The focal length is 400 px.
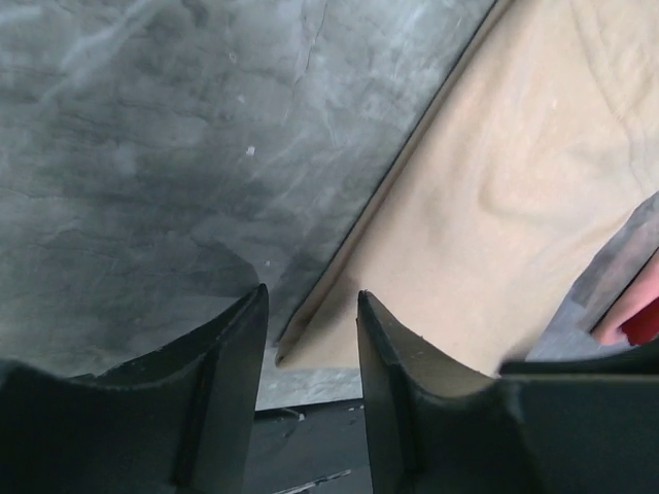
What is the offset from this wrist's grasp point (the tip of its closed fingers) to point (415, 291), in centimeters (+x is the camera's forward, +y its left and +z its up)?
(5.0, -4.9, -0.3)

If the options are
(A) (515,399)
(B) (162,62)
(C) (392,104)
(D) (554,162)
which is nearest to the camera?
(A) (515,399)

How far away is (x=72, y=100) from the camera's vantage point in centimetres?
9.0

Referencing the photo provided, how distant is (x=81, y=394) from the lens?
42 millimetres

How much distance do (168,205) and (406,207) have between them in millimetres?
92

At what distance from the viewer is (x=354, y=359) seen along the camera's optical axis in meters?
0.204

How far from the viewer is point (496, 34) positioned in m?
0.145

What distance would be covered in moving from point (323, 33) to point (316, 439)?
0.708ft

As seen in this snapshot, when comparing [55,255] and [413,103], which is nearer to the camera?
[55,255]

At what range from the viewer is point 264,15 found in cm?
10.2

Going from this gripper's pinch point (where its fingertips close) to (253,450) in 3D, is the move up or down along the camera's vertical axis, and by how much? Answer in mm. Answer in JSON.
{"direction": "down", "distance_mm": 86}

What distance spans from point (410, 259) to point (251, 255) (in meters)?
0.076

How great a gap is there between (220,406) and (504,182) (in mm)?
160

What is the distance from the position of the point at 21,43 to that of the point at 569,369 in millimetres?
344

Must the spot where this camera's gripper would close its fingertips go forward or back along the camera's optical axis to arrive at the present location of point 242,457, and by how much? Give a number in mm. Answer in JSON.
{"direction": "back", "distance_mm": 42}

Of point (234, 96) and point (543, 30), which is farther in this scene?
point (543, 30)

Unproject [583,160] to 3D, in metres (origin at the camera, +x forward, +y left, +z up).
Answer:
(0.211, -0.135, 0.047)

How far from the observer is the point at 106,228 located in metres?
0.110

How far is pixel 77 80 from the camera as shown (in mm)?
88

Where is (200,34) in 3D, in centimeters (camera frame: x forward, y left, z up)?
(9.7, 3.1, 5.2)

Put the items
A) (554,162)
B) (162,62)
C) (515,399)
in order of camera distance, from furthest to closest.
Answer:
(554,162)
(162,62)
(515,399)

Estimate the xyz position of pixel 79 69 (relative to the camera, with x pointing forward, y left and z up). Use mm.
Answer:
(88, 55, 40)

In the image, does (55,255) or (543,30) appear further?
(543,30)

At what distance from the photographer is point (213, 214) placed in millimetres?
125

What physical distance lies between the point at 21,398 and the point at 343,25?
115 mm

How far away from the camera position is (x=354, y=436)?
266 millimetres

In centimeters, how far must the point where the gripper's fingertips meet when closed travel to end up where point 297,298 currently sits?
2.0
